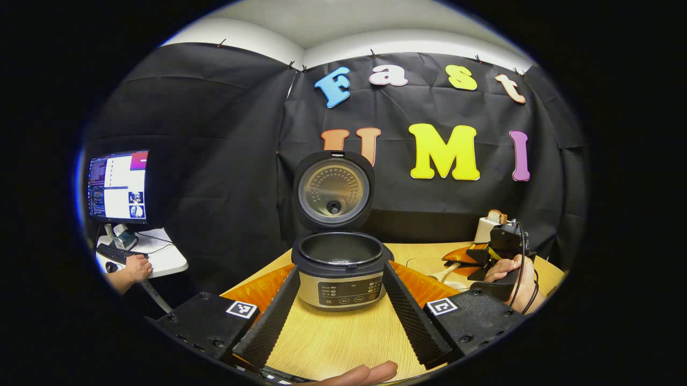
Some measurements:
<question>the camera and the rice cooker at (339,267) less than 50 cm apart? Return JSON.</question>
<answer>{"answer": true}</answer>
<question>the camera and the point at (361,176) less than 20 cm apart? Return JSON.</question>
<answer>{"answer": false}</answer>
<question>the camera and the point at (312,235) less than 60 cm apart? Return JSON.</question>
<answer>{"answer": true}</answer>
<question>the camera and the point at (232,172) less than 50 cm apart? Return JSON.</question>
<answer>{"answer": false}</answer>
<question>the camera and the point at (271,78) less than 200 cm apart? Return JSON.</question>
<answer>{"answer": true}</answer>
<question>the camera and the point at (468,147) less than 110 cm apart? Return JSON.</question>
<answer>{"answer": true}</answer>
